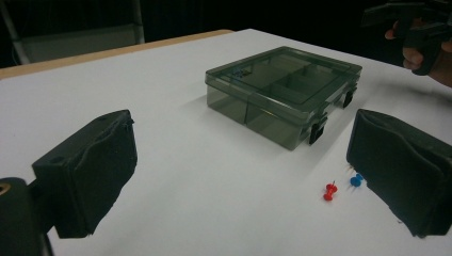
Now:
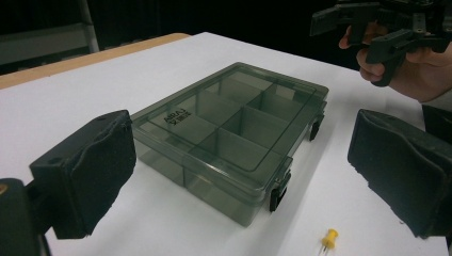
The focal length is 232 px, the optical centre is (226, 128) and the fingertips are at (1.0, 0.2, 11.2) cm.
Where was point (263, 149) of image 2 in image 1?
[306, 96]
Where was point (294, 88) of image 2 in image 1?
[332, 67]
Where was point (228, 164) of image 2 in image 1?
[282, 99]
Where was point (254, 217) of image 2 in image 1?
[297, 145]
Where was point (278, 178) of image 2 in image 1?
[318, 115]
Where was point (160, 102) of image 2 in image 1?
[229, 65]
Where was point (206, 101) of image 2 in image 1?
[260, 69]
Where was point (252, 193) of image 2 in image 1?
[300, 116]
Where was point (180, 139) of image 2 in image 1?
[247, 85]
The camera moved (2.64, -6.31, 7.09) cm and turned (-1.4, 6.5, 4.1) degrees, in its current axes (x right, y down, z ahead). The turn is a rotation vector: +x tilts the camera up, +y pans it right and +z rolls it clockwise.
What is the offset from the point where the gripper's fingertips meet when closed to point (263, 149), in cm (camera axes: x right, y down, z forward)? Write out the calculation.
Match in image 1: (306, 96)
Lens distortion: small
With the camera's turn undone = (306, 96) rotated by (1.4, -6.5, -4.1) degrees = (275, 87)
Shift in y = 87 - 149 = -62 px
Pixels from centre = 87 - 128 = -41 px
Depth = (focal length * move down - pixels from centre * move ahead) / shift = (232 * (-6.31) - (-41) * 7.09) / (-62) = (-1463.92 - (-290.69)) / (-62) = -1173.23 / (-62) = 18.9 cm
Right of the camera = (x - centre x) * depth / focal length = (263 - 226) * 18.9 / 232 = 3.0 cm
Down from the camera = (y - centre y) * depth / focal length = (149 - 128) * 18.9 / 232 = 1.7 cm
From the fingertips = (right, down, depth) - fingertips = (3.0, 1.7, 18.9) - (1.0, 0.2, 11.2) = (2.0, 1.5, 7.7) cm
Between the fingers? no
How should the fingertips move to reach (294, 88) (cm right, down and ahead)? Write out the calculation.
Match in image 1: (332, 67)
Lens distortion: small
With the camera's turn undone = (332, 67) rotated by (1.4, -6.5, -4.1) degrees = (298, 57)
Shift in y = 57 - 88 = -31 px
Pixels from centre = 57 - 128 = -71 px
Depth = (focal length * move down - pixels from centre * move ahead) / shift = (232 * (-6.31) - (-71) * 7.09) / (-31) = (-1463.92 - (-503.39)) / (-31) = -960.53 / (-31) = 31.0 cm
Right of the camera: about 9.2 cm
Down from the camera: about -5.4 cm
From the fingertips = (right, down, depth) - fingertips = (9.2, -5.4, 31.0) - (1.0, 0.2, 11.2) = (8.2, -5.6, 19.8) cm
Between the fingers? no
